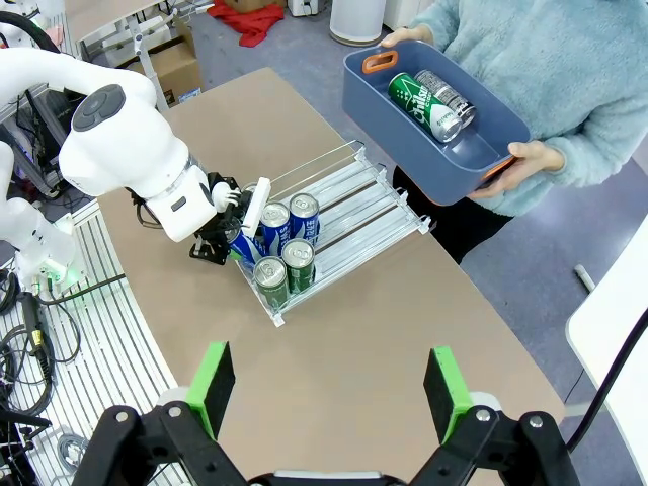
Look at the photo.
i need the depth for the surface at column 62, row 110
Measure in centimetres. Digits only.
177.4

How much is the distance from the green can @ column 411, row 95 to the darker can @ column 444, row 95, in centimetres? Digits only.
5.6

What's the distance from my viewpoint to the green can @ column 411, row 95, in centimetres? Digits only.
55.1

